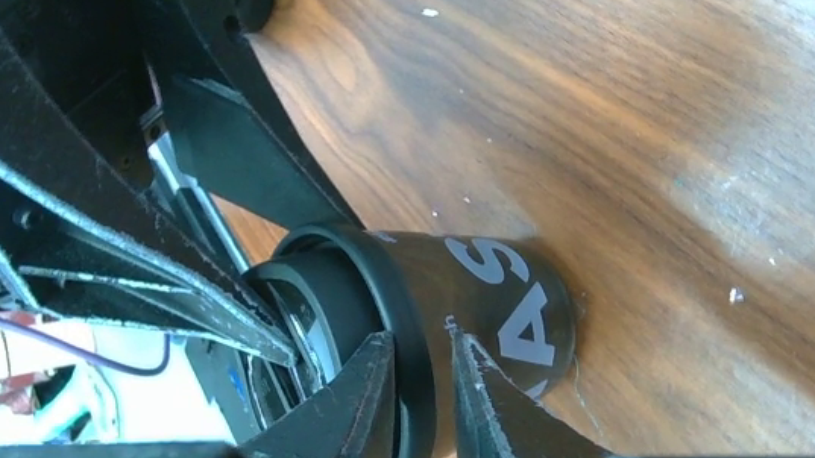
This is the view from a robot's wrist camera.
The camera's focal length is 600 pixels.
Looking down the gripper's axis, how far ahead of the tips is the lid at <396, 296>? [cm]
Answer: 1 cm
